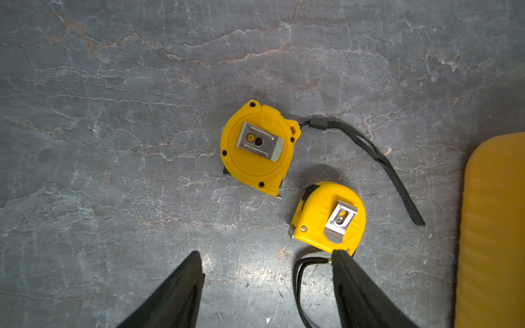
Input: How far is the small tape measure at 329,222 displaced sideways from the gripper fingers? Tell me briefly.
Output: 5.3 cm to the right, more or less.
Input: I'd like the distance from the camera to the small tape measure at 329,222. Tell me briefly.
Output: About 15.2 cm.
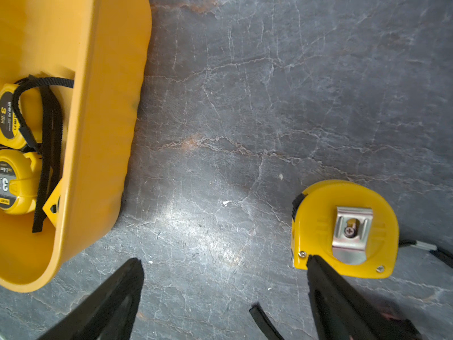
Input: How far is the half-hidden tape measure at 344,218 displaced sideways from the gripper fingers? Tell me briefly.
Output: 7.1 cm to the right, more or less.
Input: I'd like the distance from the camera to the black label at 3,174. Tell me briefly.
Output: About 17.4 cm.
